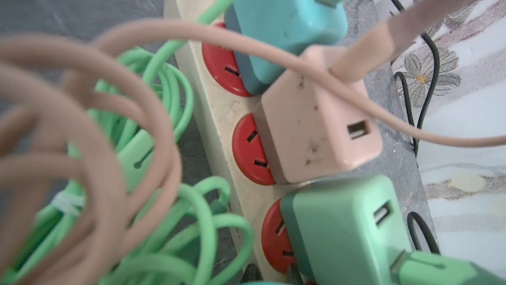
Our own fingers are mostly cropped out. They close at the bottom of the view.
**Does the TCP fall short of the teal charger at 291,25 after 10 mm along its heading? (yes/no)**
yes

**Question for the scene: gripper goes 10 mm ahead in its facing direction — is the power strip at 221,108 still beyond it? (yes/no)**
yes

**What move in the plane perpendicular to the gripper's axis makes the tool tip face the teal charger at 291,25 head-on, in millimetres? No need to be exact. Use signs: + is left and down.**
[-6, -100]

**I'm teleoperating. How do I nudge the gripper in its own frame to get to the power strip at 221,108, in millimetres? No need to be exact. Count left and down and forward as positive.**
[24, -71, 28]

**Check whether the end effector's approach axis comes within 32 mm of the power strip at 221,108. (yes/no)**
no

